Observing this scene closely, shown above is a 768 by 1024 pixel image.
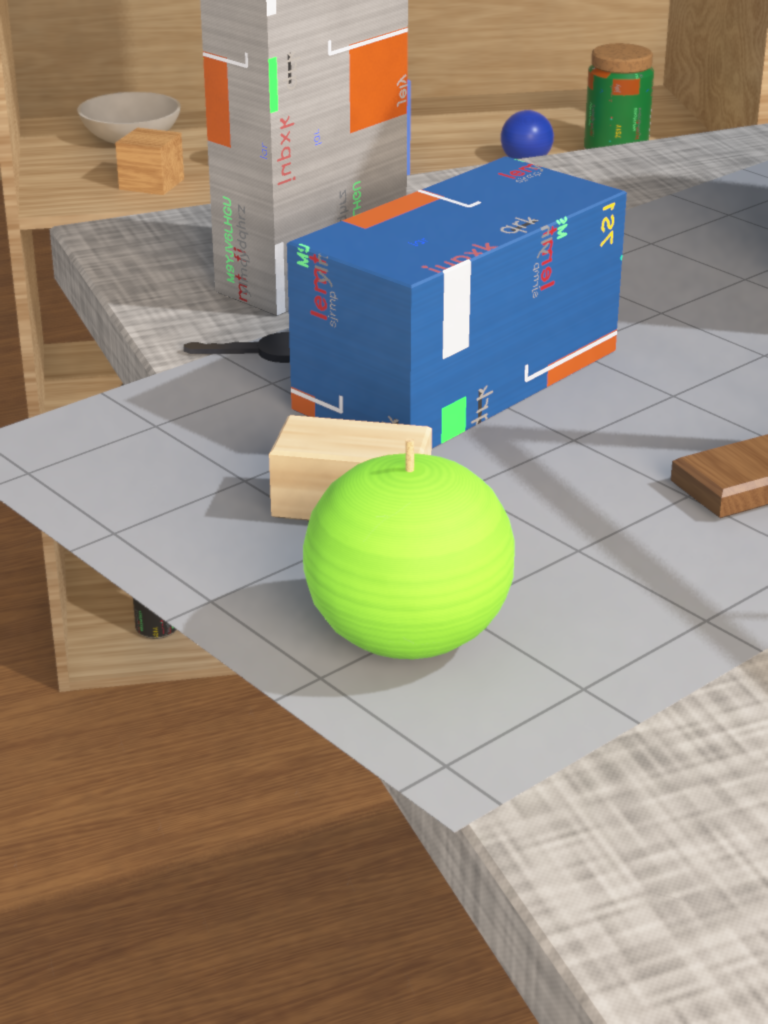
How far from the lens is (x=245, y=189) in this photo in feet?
2.53

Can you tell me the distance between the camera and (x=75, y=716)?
205.7cm

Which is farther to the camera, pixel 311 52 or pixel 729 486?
pixel 311 52

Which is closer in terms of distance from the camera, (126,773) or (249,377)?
(249,377)

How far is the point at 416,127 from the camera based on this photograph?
80.62 inches

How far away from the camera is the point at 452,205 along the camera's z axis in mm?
708

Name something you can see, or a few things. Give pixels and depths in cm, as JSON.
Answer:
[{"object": "box", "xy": [455, 298], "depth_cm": 66.2}]

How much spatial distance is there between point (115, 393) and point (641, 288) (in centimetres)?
24.7

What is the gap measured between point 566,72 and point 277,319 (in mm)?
3001

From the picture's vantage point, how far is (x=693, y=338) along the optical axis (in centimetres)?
77.0

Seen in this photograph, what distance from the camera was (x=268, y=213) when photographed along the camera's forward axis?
76.8 centimetres

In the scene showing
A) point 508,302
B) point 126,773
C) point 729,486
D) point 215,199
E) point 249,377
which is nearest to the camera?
point 729,486

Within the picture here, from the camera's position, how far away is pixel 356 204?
31.63 inches

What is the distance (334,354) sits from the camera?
2.238 ft

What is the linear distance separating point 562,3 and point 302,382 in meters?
3.06

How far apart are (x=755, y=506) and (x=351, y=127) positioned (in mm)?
261

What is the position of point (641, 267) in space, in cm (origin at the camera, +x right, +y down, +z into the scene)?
(11.9, -11.3, 83.7)

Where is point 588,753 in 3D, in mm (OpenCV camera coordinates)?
(59, 70, 525)
